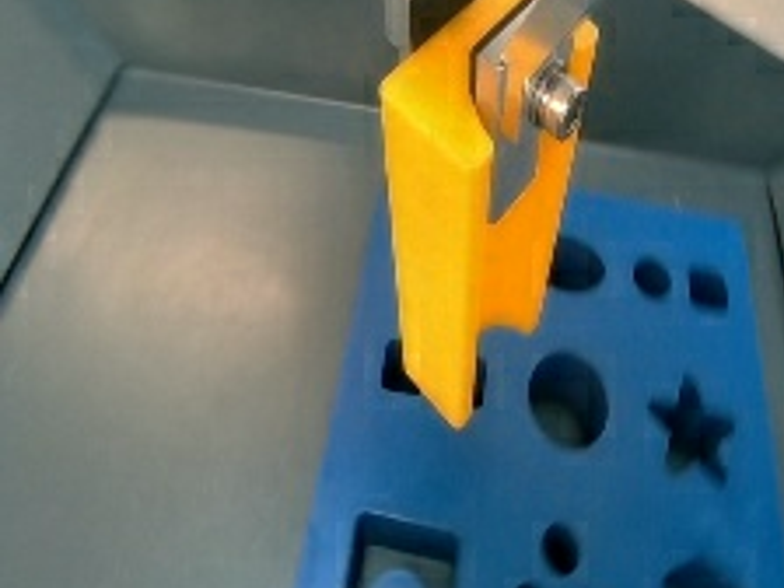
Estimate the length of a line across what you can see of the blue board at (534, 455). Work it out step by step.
True size: about 22.9 cm
Edges: (327, 455), (771, 455)
Apparent size = 771 - 327 = 444 px
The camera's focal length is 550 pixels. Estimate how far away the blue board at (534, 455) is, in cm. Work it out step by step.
Depth = focal length * true size / apparent size = 550 * 22.9 / 444 = 28.4 cm
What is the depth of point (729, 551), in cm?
26.1
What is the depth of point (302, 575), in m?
0.252
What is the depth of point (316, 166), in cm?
42.3
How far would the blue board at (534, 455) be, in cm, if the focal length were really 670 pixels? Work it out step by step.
Depth = focal length * true size / apparent size = 670 * 22.9 / 444 = 34.6 cm
